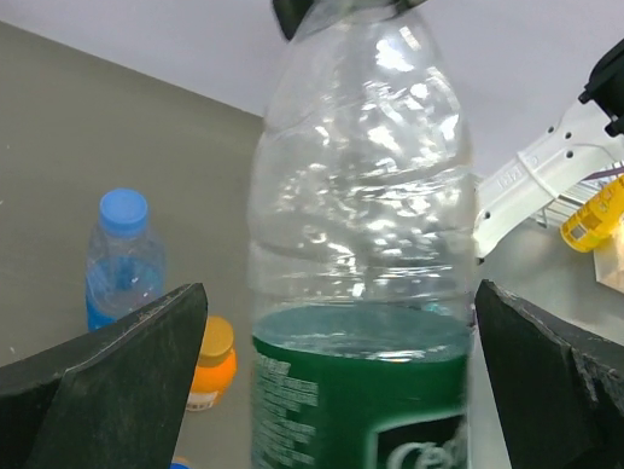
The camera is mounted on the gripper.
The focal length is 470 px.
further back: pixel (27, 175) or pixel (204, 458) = Pixel (27, 175)
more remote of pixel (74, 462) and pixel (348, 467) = Pixel (348, 467)
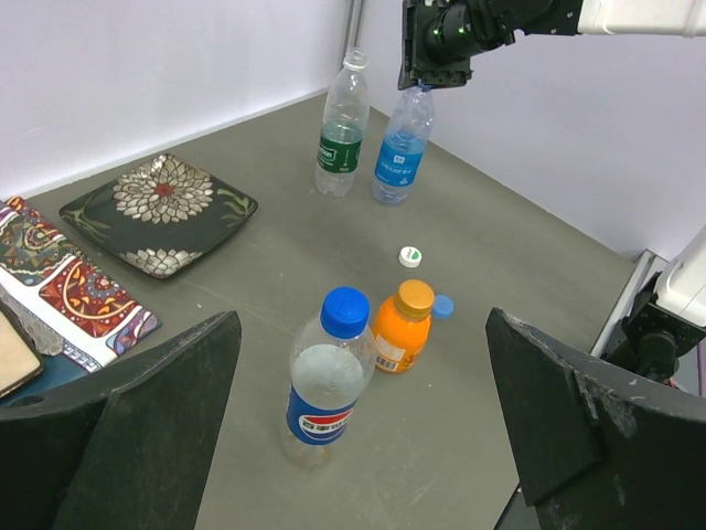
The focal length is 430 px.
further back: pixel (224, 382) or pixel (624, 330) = Pixel (624, 330)
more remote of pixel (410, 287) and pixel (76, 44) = Pixel (76, 44)
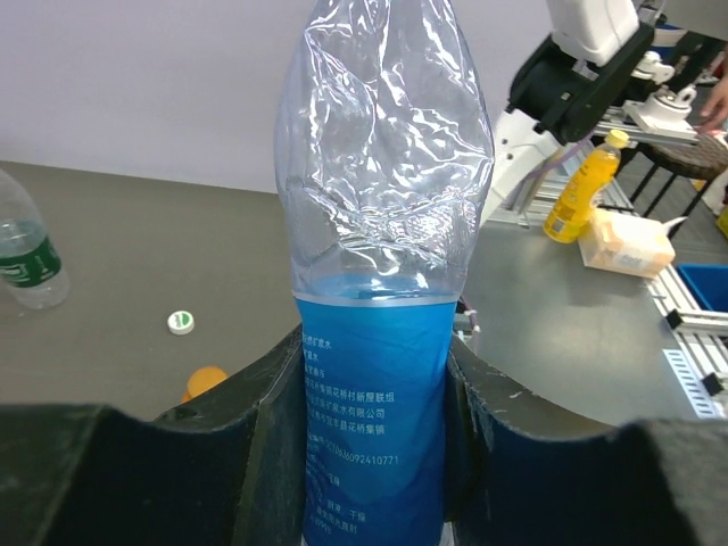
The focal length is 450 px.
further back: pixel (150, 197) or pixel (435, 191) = Pixel (150, 197)
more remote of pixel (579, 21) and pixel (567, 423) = Pixel (579, 21)
